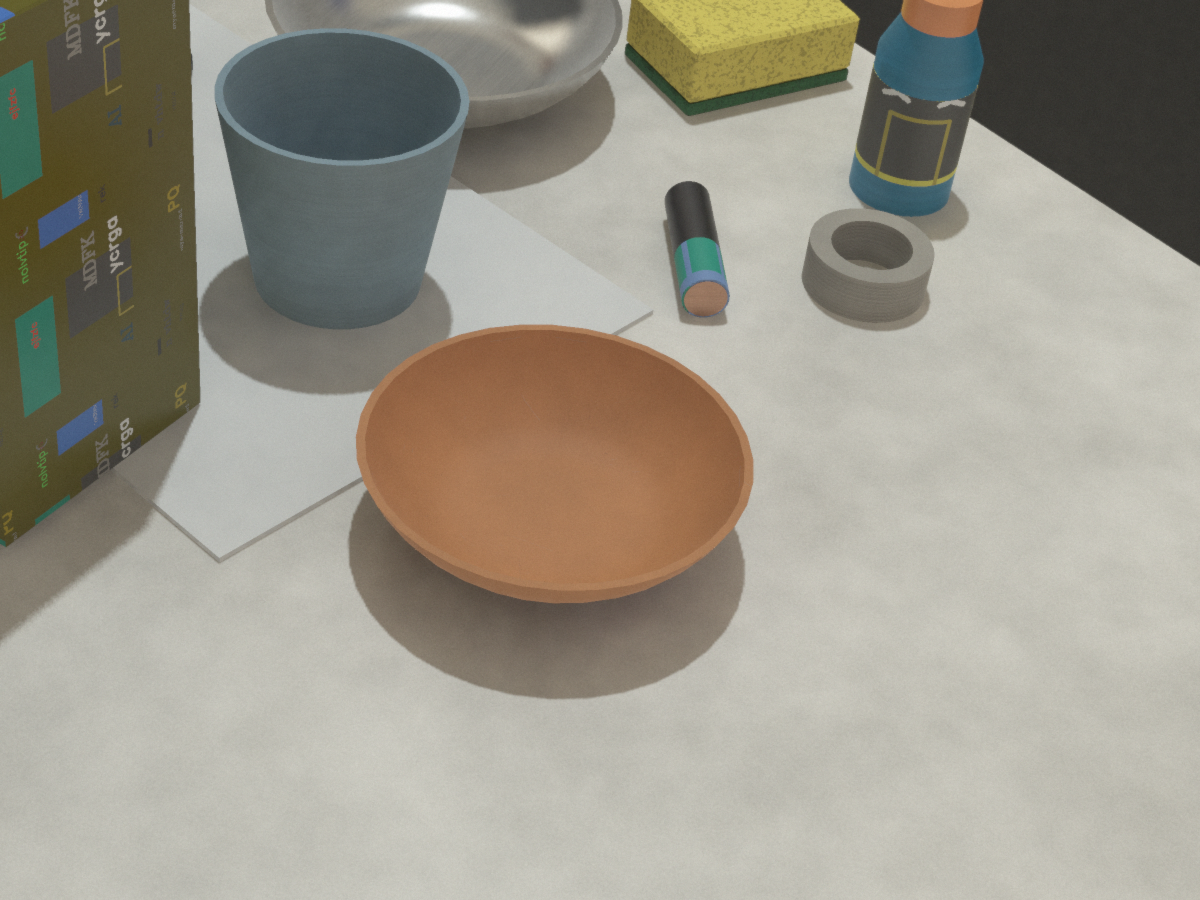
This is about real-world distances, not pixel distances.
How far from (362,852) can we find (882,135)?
0.391 m

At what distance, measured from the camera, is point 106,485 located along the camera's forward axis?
698 millimetres

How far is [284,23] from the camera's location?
0.875m

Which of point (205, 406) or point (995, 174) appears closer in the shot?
point (205, 406)

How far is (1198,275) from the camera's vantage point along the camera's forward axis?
0.856 meters

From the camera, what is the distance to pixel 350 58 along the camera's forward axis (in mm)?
775

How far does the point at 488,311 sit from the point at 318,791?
234 mm

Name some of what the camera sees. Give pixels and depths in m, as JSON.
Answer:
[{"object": "sponge", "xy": [739, 48], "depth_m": 0.894}, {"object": "bowl", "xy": [554, 461], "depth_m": 0.721}]

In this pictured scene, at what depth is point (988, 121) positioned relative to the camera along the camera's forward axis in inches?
93.52

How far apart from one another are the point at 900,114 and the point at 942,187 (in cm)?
4.2

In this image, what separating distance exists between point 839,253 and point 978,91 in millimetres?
1659

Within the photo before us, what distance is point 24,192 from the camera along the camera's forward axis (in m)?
0.600

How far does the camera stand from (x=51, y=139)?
60.0 cm

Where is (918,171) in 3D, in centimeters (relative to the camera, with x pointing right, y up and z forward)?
(12.8, 11.2, 85.1)

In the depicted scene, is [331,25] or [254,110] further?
[331,25]

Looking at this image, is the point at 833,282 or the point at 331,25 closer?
the point at 833,282

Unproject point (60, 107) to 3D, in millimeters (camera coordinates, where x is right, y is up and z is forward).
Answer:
(-153, 97, 598)

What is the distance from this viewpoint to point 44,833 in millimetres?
591
